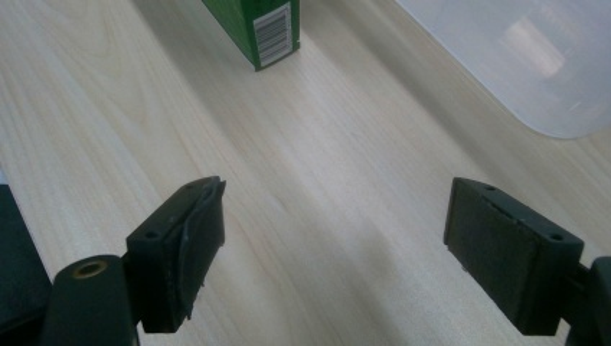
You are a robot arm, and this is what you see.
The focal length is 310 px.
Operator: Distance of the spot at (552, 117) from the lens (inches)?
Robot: 6.4
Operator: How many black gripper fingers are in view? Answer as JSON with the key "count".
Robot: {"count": 2}
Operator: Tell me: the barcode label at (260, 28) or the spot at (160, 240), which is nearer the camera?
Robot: spot at (160, 240)
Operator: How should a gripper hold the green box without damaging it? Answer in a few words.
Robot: Gently, by two opposite sides
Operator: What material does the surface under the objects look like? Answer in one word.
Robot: Wood
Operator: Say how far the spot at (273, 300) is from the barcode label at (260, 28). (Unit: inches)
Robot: 4.6
